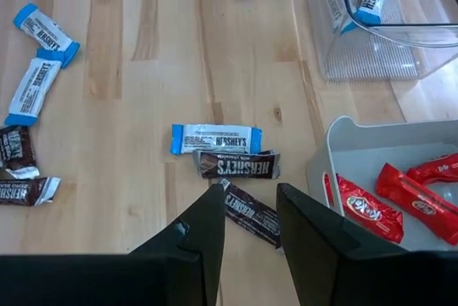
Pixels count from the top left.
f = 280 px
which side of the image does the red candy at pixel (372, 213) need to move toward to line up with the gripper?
left

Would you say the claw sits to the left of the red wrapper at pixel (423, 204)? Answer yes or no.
yes

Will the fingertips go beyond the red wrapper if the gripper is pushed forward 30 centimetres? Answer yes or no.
yes

